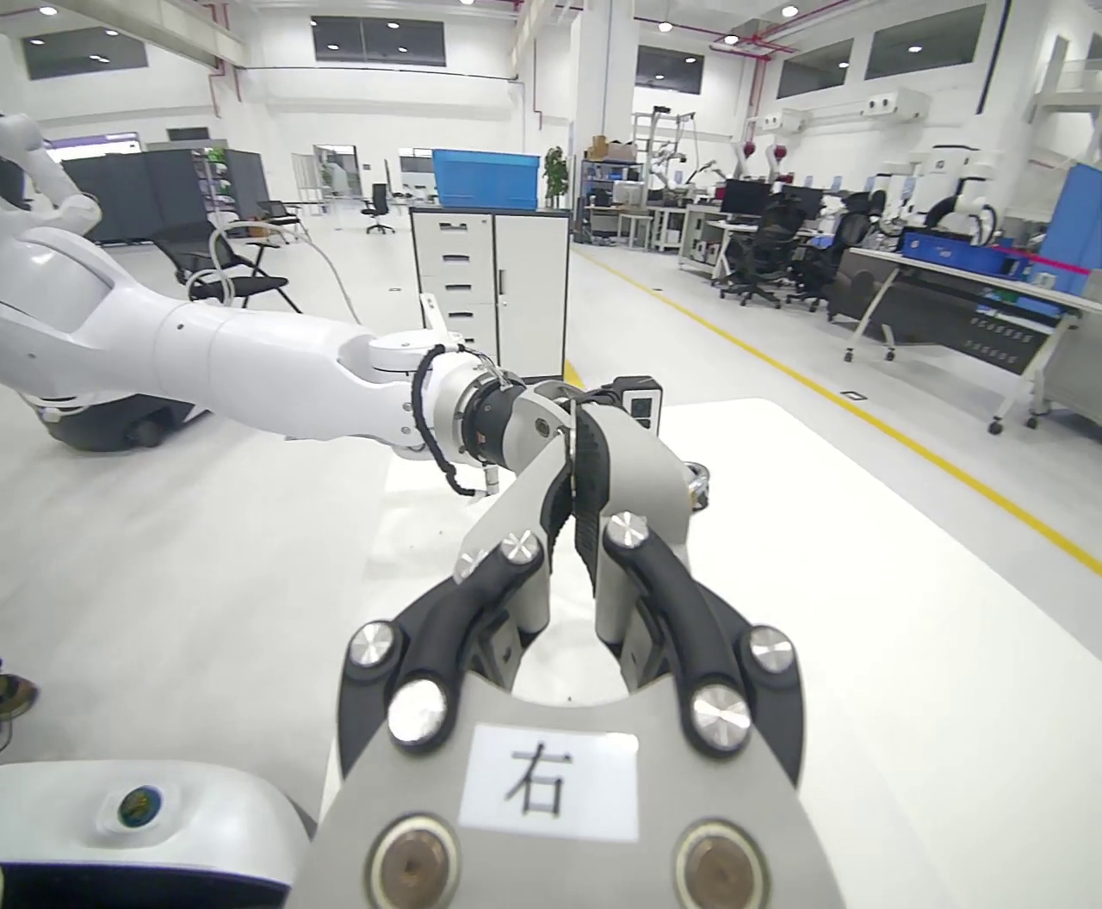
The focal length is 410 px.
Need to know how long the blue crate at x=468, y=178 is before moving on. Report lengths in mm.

467 mm.

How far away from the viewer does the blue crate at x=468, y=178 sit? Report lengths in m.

1.834 m.

